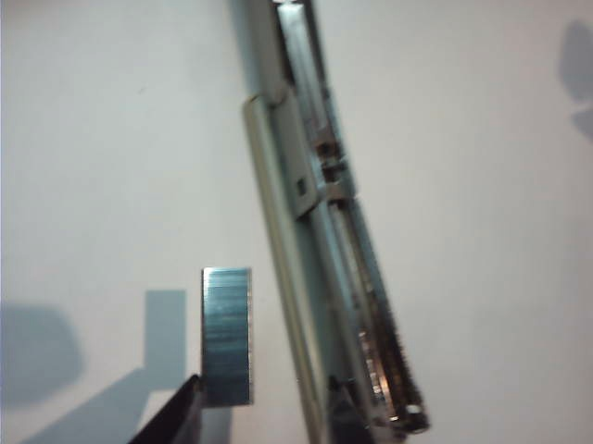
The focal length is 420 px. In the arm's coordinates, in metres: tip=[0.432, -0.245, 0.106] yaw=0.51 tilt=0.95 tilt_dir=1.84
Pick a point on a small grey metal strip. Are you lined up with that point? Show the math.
Small grey metal strip: pixel (225, 286)
Going straight down, the gripper lands at: (254, 392)
Gap right in the picture ≈ -0.010 m
Gap up in the picture ≈ 0.026 m
Picture right, in the arm's axes = (cos(yaw), sin(yaw)) = (cos(0.51), sin(0.51)) = (0.873, 0.488)
Picture up, in the arm's axes = (-sin(yaw), cos(yaw)) = (-0.488, 0.873)
Move = gap right × picture right + gap up × picture up = -0.010 × (0.873, 0.488) + 0.026 × (-0.488, 0.873) = (-0.021, 0.018) m
Target = tip + move = (0.432, -0.245) + (-0.021, 0.018) = (0.411, -0.227) m
Distance to move = √((-0.021)² + 0.018²) = 0.028 m
Lined up (within 0.02 m)? 0.028 ≥ 0.02, so no
